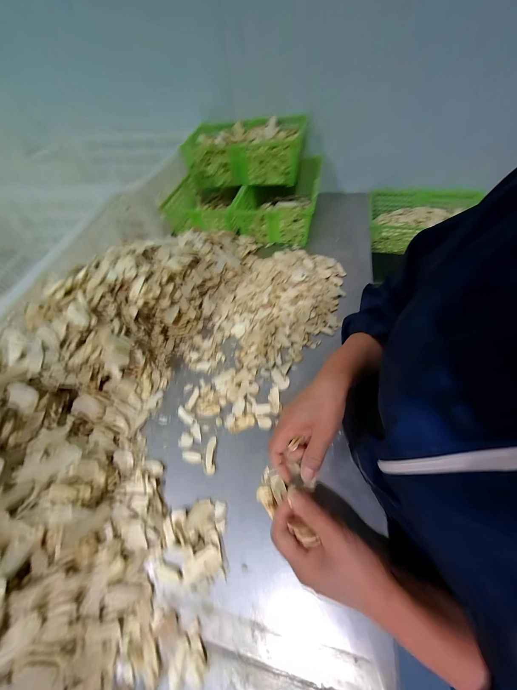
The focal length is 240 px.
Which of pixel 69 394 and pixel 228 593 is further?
pixel 69 394

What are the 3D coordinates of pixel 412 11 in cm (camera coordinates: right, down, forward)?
(42.0, -90.8, 65.7)

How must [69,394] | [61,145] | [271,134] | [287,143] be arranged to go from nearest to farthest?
[69,394] → [287,143] → [271,134] → [61,145]

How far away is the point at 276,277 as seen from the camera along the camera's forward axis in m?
0.596

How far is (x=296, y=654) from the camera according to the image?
0.277m

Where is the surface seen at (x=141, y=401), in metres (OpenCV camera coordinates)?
(-0.221, 0.108, 0.457)

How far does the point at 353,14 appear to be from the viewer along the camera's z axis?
21.82 inches

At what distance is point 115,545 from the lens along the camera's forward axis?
318 millimetres

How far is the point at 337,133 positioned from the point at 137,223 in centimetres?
66.9

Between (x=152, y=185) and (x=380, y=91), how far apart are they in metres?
0.728

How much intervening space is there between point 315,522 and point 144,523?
0.239 m

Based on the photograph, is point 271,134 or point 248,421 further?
point 271,134

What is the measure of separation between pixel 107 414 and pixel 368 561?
0.423 m

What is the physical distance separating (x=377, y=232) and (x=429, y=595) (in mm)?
824

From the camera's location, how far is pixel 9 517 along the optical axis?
291 mm

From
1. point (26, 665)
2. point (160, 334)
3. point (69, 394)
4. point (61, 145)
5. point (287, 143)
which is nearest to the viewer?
point (26, 665)

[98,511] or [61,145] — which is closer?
[98,511]

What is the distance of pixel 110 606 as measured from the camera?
0.979ft

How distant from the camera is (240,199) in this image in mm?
764

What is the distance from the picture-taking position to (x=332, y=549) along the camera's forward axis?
243 mm

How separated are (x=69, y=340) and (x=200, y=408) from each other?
23.7 centimetres

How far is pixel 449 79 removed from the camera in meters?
0.700

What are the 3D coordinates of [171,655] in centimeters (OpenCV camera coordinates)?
(-10.2, 36.2, 28.1)
